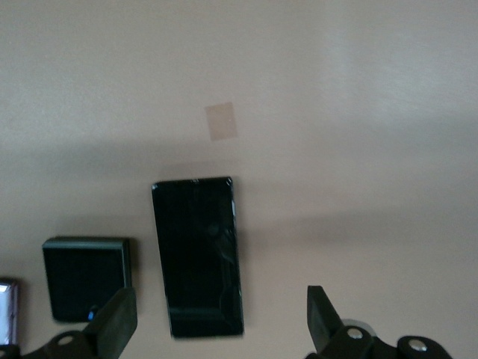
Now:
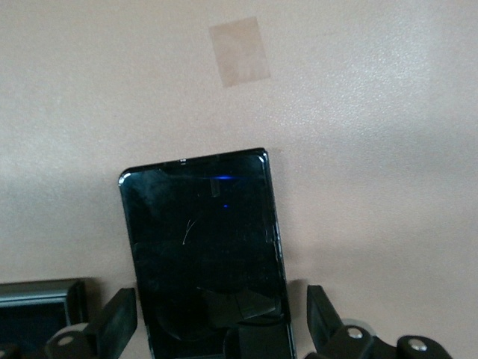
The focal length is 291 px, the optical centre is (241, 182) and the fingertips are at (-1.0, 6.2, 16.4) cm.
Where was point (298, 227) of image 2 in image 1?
[249, 221]
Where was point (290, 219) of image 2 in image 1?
[245, 216]
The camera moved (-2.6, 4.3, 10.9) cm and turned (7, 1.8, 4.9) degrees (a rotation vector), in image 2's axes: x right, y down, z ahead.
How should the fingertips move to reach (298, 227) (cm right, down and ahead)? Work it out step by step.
Match in image 1: (249, 221)
Lens distortion: small
With the camera's turn undone = (249, 221) rotated by (-7, -1.8, -4.9) degrees = (245, 257)
Parallax in x = 245 - 298 = -53 px
Pixels from centre = 245 - 241 = 4 px
Depth = (focal length · move right - pixels from centre · move ahead) / parallax = (291 · (-2.6) - 4 · 10.9) / (-53) = (-756.6 - 43.6) / (-53) = -800.2 / (-53) = 15.1 cm
Right of the camera = (x - centre x) · depth / focal length = (298 - 241) · 15.1 / 291 = 3.0 cm
Down from the camera = (y - centre y) · depth / focal length = (227 - 182) · 15.1 / 291 = 2.3 cm
From the fingertips = (right, down, depth) - fingertips = (3.0, 2.3, 15.1) - (-1.0, 6.2, 16.4) = (4.0, -3.9, -1.3) cm
Between the fingers? no
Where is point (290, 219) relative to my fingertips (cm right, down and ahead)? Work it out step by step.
Match in image 1: (245, 216)
Lens distortion: small
With the camera's turn undone = (245, 216) rotated by (-7, -1.8, -4.9) degrees = (240, 253)
Parallax in x = 240 - 290 = -50 px
Pixels from centre = 240 - 241 = -1 px
Depth = (focal length · move right - pixels from centre · move ahead) / parallax = (291 · (-2.6) - (-1) · 10.9) / (-50) = (-756.6 - (-10.9)) / (-50) = -745.7 / (-50) = 14.9 cm
Right of the camera = (x - centre x) · depth / focal length = (290 - 241) · 14.9 / 291 = 2.5 cm
Down from the camera = (y - centre y) · depth / focal length = (219 - 182) · 14.9 / 291 = 1.9 cm
From the fingertips = (right, down, depth) - fingertips = (2.5, 1.9, 14.9) - (-1.0, 6.2, 16.4) = (3.5, -4.3, -1.5) cm
Between the fingers? no
